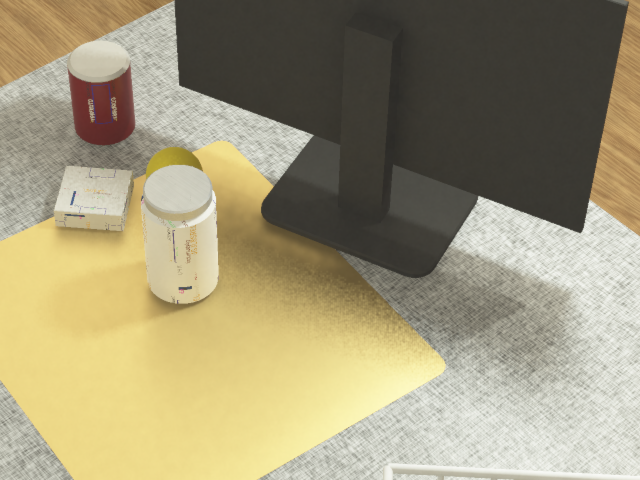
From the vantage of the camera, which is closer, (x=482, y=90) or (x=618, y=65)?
(x=482, y=90)

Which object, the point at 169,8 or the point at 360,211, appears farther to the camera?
the point at 169,8

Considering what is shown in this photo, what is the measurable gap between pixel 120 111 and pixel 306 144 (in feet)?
0.743

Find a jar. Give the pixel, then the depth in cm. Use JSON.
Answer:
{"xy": [180, 234], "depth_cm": 171.0}

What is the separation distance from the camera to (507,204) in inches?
70.72

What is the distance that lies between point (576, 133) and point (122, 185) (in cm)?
53.8

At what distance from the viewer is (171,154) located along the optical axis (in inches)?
73.44

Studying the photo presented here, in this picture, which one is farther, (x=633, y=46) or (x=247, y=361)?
(x=633, y=46)

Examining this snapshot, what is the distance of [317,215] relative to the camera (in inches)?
74.11

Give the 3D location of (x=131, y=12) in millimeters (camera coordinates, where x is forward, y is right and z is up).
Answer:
(3319, -385, 465)

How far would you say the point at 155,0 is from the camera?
3.347 m

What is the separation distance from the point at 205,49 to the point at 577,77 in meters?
0.457

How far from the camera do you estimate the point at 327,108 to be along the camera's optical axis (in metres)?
1.831

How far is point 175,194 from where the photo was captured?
170.9 centimetres

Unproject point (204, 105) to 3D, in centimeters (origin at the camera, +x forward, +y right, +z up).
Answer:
(202.5, -14.4, 16.8)

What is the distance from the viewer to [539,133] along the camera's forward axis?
1.704 meters

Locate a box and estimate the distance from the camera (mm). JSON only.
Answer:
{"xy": [94, 198], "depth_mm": 1871}

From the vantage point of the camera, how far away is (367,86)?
5.709 feet

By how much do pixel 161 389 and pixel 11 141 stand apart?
1.414ft
